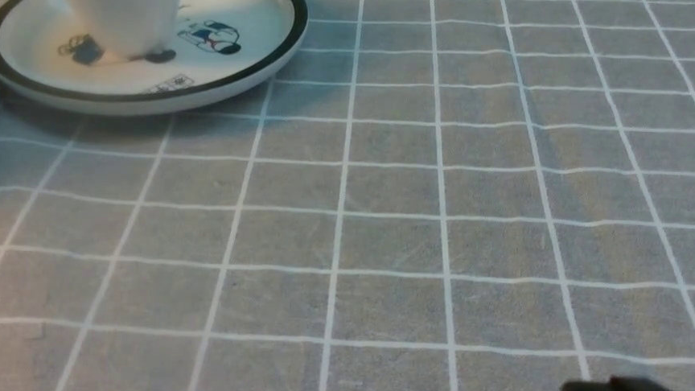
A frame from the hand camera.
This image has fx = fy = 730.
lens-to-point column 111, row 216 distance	33.7 centimetres
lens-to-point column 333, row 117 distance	40.0 centimetres
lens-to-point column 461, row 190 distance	35.1 centimetres
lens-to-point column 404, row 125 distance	39.4 centimetres
